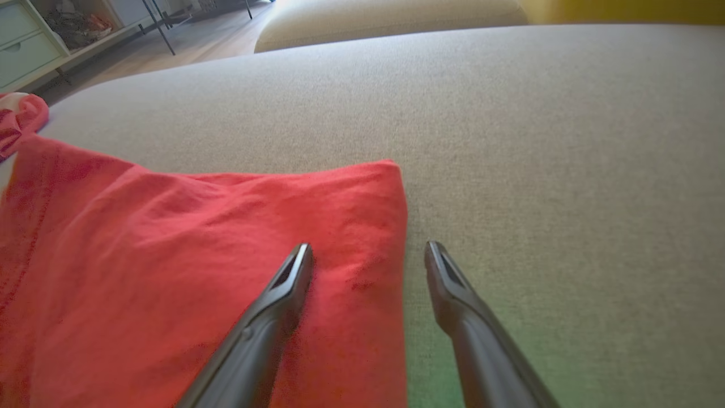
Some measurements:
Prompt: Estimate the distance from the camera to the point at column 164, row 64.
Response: 168.5 cm

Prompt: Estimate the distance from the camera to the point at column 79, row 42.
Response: 172.7 cm

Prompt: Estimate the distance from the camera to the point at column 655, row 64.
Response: 21.0 cm

